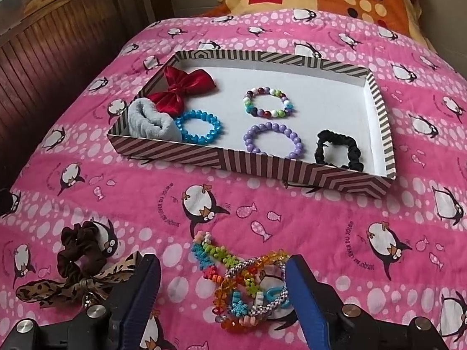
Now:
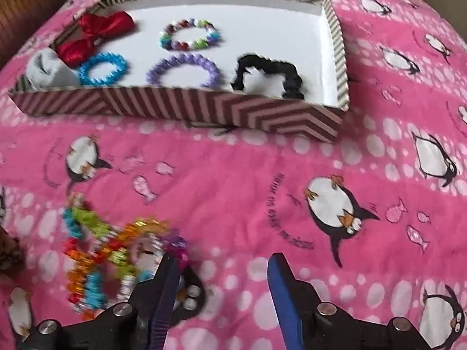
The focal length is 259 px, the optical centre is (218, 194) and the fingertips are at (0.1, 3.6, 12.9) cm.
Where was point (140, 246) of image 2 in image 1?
[262, 271]
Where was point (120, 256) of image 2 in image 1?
[253, 278]
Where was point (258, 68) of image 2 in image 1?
[330, 141]
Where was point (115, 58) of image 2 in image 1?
[209, 117]
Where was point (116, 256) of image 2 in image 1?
[250, 278]
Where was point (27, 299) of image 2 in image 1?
[154, 318]
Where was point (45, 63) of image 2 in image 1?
[149, 113]
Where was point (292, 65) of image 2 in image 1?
[353, 139]
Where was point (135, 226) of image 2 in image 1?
[269, 257]
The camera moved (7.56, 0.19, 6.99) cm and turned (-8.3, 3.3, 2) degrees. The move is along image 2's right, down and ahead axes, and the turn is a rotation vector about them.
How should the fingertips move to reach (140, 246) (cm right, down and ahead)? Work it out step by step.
Same point in image 1: (262, 271)
Lens distortion: small
Without the rotation = (262, 271) rotated by (8.3, -3.3, -2) degrees = (248, 230)
Disparity in x = 248 - 140 = 108 px
Pixels from centre = 248 - 218 = 30 px
Depth = (focal length × move right - pixels from centre × move ahead) / disparity = (259 × 7.56 - 30 × 6.99) / 108 = (1958.04 - 209.7) / 108 = 1748.34 / 108 = 16.2 cm
Right of the camera ≈ -5.1 cm
Down from the camera ≈ 3.4 cm
Offset = (right, down, depth) - fingertips = (-5.1, 3.4, 16.2) - (0.1, 3.6, 12.9) = (-5.2, -0.2, 3.3) cm
Is that point where the fingertips would close? no
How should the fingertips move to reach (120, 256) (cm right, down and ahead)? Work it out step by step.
Same point in image 1: (253, 278)
Lens distortion: too large to triangulate
Depth by eye ≈ 14.0 cm
Right of the camera ≈ -5.7 cm
Down from the camera ≈ 3.6 cm
Offset = (right, down, depth) - fingertips = (-5.7, 3.6, 14.0) - (0.1, 3.6, 12.9) = (-5.8, 0.0, 1.1) cm
Is that point where the fingertips would close? no
